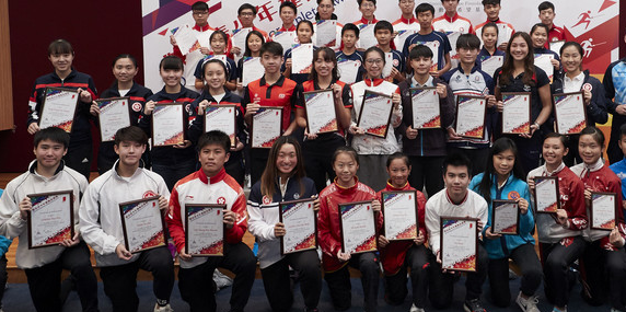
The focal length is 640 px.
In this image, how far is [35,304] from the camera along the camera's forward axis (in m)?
3.86

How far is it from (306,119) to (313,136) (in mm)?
139

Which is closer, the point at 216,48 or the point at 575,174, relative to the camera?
the point at 575,174

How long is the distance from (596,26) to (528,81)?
3.13 meters

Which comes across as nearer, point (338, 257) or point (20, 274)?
point (338, 257)

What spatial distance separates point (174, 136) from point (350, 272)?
155 centimetres

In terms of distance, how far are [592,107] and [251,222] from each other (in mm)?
2531

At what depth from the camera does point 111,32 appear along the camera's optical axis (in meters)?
7.88

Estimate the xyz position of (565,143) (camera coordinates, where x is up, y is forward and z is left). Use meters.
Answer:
(0.08, 3.98, -1.62)

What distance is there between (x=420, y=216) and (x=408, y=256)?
0.26m

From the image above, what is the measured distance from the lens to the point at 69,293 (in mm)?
4337

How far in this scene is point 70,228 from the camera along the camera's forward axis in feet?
12.1

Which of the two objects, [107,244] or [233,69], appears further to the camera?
[233,69]

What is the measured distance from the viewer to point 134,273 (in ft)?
12.7

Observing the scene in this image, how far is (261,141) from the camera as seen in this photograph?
14.8 feet

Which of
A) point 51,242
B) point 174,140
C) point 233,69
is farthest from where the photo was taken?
point 233,69

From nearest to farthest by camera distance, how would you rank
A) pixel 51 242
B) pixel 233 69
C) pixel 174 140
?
pixel 51 242
pixel 174 140
pixel 233 69

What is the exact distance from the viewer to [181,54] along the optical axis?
23.5 feet

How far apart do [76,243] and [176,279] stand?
3.26ft

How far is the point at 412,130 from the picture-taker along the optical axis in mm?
4420

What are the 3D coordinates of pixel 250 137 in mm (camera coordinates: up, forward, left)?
(133, 4585, 440)

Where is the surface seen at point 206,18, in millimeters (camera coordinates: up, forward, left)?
(1496, 7000, 1146)

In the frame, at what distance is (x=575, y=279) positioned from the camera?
13.1ft
